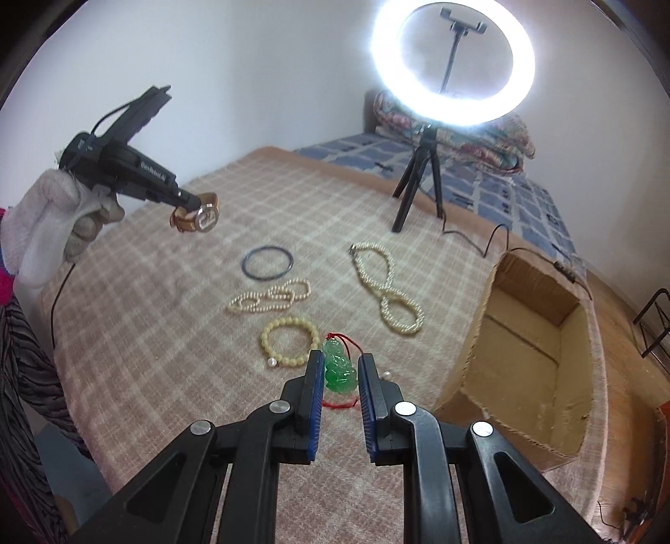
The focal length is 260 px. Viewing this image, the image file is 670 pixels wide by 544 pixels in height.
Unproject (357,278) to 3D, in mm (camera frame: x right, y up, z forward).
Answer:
(27, 17, 339)

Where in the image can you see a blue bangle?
[267,263]

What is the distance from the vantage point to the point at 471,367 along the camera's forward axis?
25.1 cm

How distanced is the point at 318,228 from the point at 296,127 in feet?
1.86

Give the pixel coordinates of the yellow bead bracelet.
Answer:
(289,341)

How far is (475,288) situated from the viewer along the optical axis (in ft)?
1.15

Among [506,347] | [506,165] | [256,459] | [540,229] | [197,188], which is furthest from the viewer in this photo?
[506,165]

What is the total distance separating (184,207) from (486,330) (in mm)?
390

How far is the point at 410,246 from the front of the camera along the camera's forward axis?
400mm

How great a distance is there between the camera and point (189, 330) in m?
0.26

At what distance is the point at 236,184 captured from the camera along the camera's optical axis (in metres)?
0.51

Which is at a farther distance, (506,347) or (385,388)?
(506,347)

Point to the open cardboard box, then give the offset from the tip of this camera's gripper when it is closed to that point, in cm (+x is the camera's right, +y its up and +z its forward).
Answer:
(532,356), offset (25.8, -5.0, 13.3)

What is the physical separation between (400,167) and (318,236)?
0.48 m

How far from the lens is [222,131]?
0.53 meters

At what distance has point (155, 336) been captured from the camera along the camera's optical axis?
0.25 metres

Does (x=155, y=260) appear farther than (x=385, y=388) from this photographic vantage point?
Yes

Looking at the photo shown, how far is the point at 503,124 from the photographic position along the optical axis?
705 millimetres

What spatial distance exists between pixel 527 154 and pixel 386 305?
1043 mm

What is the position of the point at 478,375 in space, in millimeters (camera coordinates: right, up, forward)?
(155, -93, 243)

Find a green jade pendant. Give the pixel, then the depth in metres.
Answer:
[340, 368], 0.117 metres
